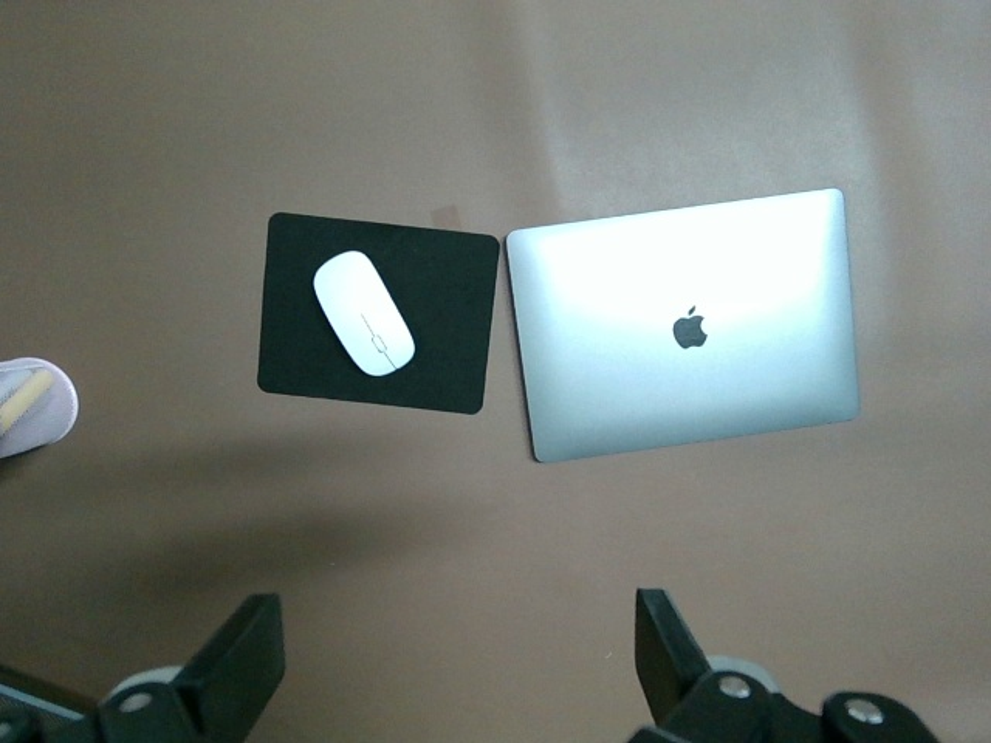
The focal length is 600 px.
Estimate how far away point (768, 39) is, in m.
0.521
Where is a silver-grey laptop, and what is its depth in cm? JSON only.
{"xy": [678, 325], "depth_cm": 53.8}
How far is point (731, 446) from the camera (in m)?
0.555
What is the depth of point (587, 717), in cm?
58.0
